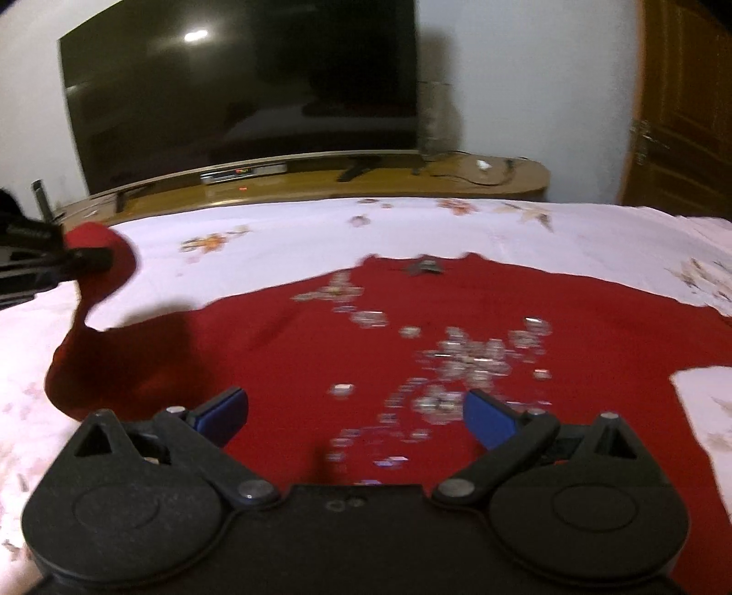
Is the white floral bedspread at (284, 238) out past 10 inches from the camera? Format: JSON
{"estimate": true}
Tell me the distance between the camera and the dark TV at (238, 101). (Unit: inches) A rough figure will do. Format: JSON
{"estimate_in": 32}
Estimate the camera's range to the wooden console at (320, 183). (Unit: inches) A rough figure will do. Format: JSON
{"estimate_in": 35}
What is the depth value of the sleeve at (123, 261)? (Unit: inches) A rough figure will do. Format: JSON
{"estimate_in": 8}
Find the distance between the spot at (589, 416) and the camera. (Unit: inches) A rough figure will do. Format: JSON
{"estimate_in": 8}
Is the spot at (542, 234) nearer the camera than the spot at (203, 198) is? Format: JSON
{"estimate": true}
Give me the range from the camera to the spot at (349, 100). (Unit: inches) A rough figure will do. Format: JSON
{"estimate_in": 32}
